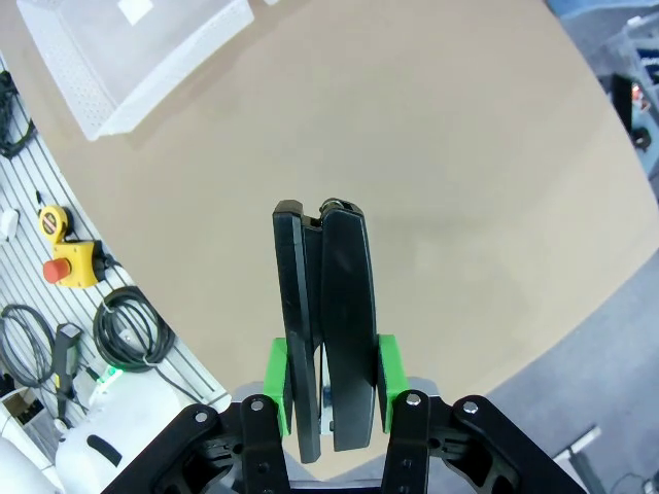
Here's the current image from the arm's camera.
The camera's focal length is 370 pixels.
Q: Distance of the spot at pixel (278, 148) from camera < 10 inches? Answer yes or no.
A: no
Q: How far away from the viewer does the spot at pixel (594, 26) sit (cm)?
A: 104.7 centimetres
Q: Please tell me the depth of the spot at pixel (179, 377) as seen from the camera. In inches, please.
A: 23.1 inches
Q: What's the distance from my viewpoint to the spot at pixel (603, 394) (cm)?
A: 134.0 centimetres
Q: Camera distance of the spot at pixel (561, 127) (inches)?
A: 13.5 inches
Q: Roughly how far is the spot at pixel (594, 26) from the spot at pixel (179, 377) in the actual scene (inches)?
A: 72.1 inches
